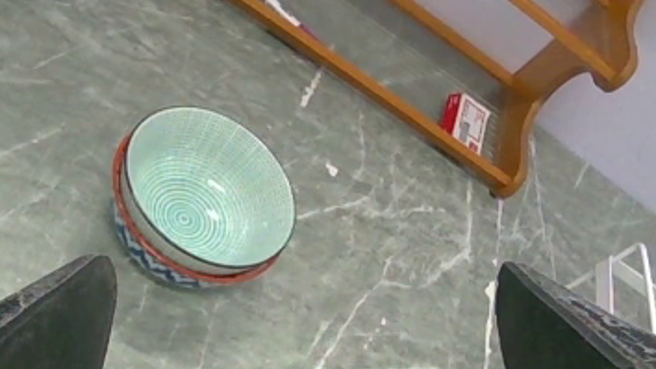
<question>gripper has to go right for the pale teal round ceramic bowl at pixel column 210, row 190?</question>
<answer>nope</answer>
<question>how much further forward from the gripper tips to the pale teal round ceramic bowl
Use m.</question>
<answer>Approx. 0.215m.</answer>
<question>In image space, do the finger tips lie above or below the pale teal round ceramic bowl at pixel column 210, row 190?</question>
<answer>Below.</answer>
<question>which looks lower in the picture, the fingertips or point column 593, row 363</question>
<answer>Point column 593, row 363.</answer>
